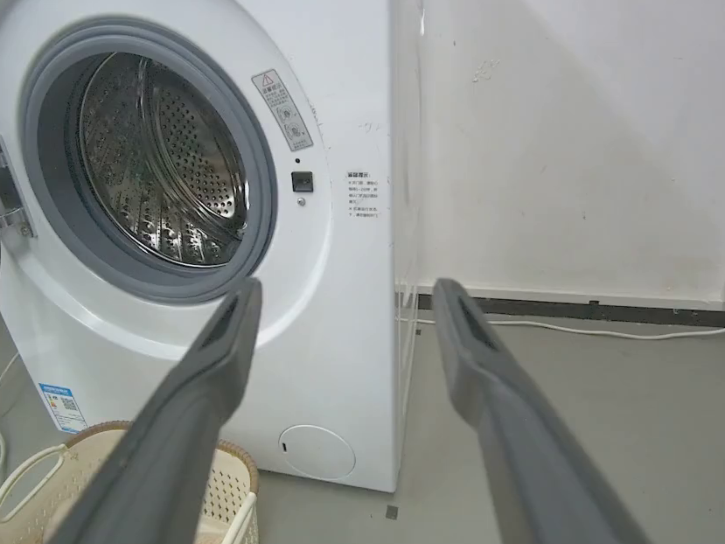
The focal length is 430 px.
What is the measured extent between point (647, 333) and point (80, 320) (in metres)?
1.090

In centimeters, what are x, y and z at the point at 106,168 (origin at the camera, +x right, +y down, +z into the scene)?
(-37.6, -15.3, 60.1)

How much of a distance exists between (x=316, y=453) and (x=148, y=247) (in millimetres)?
393

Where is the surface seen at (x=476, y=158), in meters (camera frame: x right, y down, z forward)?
(0.234, -0.237, 0.902)

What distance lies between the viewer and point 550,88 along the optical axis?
32.24 inches

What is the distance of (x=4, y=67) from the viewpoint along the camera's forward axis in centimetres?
45.6

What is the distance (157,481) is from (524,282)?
1027 millimetres

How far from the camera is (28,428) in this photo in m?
0.773

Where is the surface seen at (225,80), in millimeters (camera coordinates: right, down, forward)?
(-138, -193, 417)

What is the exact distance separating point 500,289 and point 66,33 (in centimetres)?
92.5

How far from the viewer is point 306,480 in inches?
26.47

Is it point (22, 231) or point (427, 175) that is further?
point (427, 175)

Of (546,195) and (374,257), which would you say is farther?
(546,195)

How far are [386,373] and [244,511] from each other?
21.5 centimetres

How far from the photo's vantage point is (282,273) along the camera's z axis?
19.73 inches

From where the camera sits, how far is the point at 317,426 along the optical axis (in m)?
0.584

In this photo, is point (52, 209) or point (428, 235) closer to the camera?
point (52, 209)

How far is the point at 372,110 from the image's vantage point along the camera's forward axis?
0.383 meters

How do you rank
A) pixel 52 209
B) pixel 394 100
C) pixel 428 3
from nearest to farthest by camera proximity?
pixel 394 100
pixel 52 209
pixel 428 3

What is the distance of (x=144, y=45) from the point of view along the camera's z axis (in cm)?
40.7

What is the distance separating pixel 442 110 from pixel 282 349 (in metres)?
0.602

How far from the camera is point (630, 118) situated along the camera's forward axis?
2.687 feet

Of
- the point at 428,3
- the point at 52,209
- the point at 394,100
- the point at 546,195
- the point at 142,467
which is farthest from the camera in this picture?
the point at 546,195
